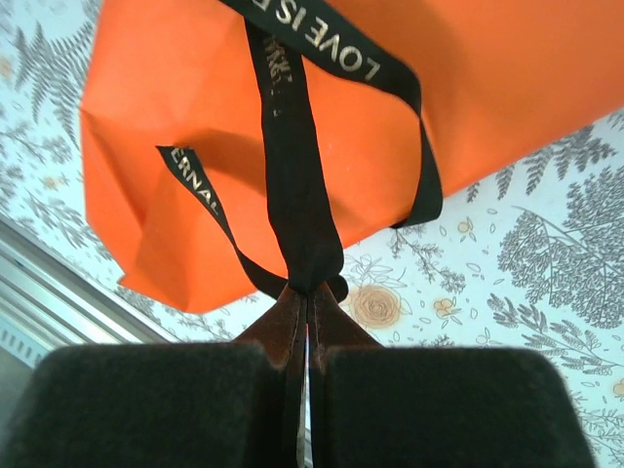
Q: Let me know the depth of pixel x=248, y=169.
A: 0.249 m from the camera.
Q: Let me know the depth of pixel x=225, y=150.
A: 0.246 m from the camera.
Q: Let me know the depth of pixel x=481, y=121.
A: 0.214 m from the camera.
Q: Let me know the depth of pixel x=425, y=115.
A: 0.219 m from the camera.
Q: Let me know the depth of pixel x=141, y=164.
A: 0.262 m from the camera.
Q: Let me know the depth of pixel x=238, y=287.
A: 0.289 m from the camera.
Q: What distance separates pixel x=18, y=207 from the camera?
A: Looks like 0.357 m.
